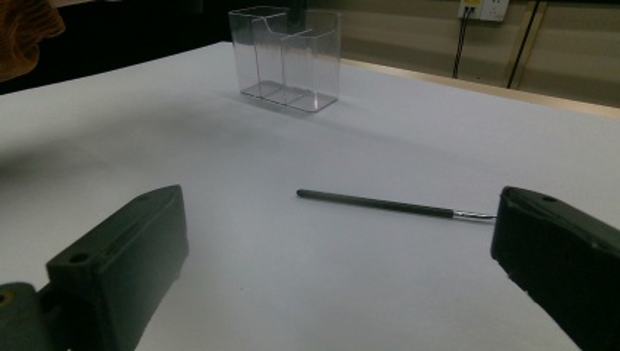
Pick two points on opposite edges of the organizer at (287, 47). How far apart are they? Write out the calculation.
Physical size ~ 13.0 cm
Edges: (235, 57), (338, 61)
Apparent size = sqrt((338 - 235)**2 + (61 - 57)**2) = 103 px
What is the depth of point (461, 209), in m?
0.233
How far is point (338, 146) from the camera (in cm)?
31.0
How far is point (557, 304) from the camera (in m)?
0.072
